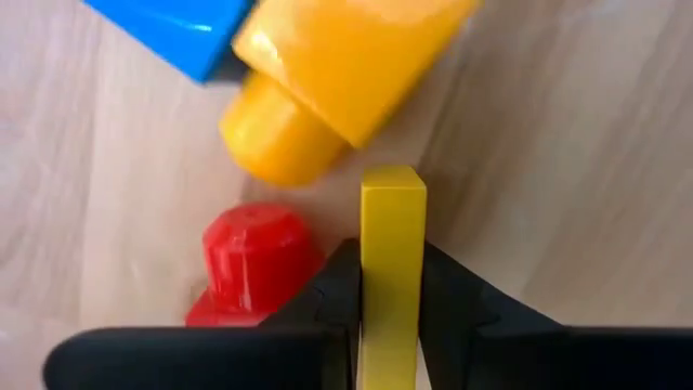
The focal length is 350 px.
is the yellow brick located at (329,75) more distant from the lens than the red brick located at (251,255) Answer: No.
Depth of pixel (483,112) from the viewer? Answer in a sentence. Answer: I'd estimate 0.096 metres.
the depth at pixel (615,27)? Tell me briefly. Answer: About 0.088 metres from the camera.
